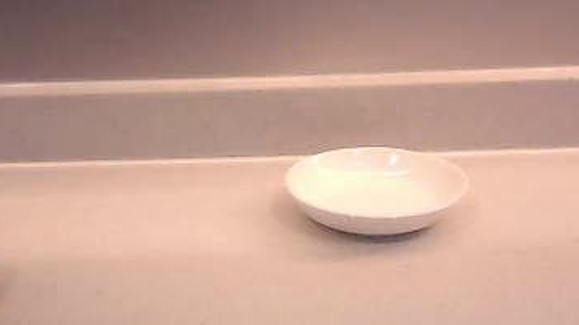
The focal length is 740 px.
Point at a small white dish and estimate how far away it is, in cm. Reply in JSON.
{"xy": [358, 190], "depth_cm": 44.1}
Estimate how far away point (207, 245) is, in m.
0.401
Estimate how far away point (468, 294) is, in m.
0.348
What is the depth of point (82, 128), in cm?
50.5
